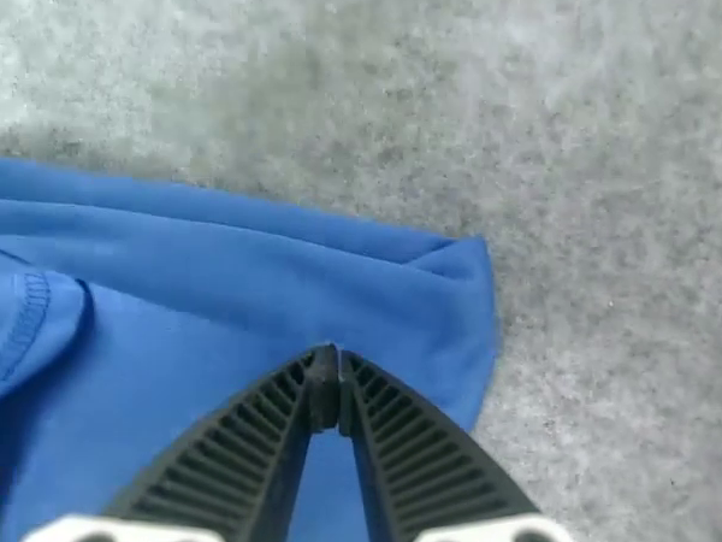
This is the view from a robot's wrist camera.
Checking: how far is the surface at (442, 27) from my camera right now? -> That's 146 millimeters.
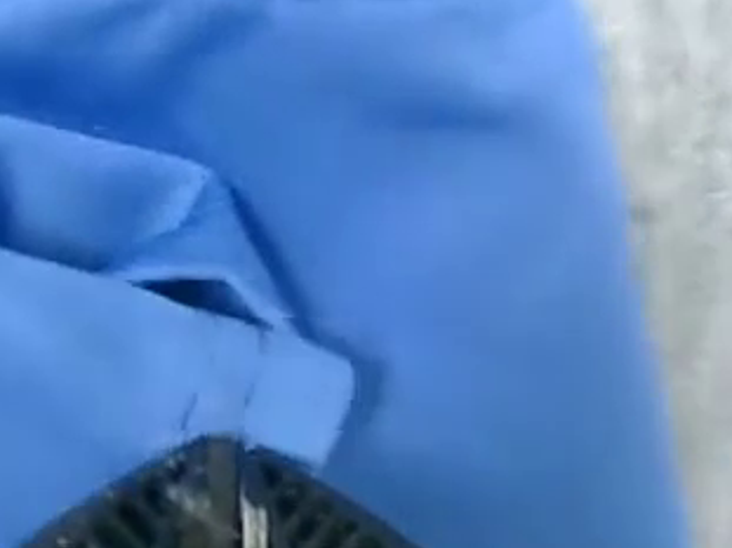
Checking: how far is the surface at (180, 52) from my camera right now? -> That's 125 millimeters.
